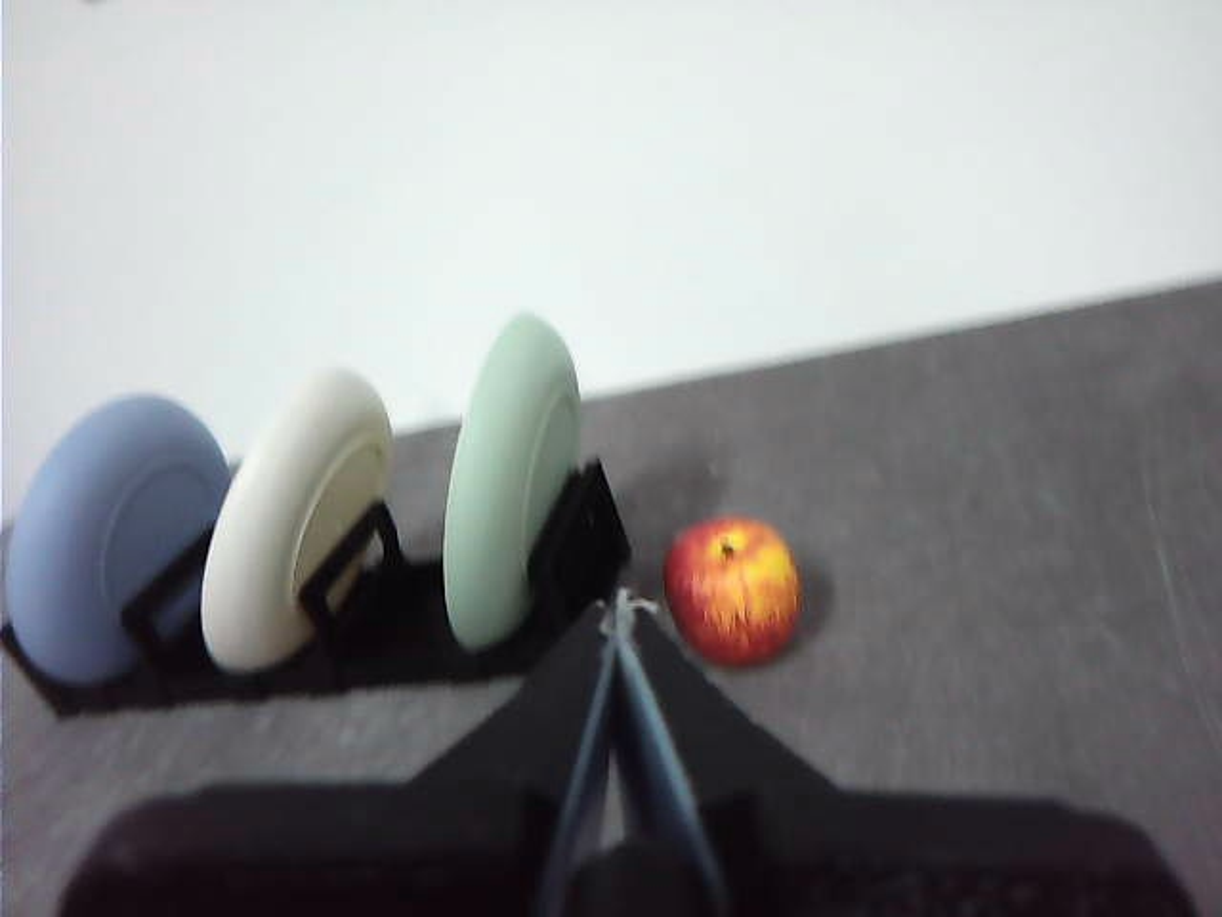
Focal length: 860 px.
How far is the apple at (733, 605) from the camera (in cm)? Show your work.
Actual size ≈ 7.9 cm
Edges: (733, 516), (733, 667)
Apparent size = 667 - 516 = 151 px
Distance = focal length × actual size / apparent size = 860 × 7.9 / 151 = 45.0 cm
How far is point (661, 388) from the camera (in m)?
0.81
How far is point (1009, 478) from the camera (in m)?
0.54
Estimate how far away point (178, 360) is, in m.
0.91
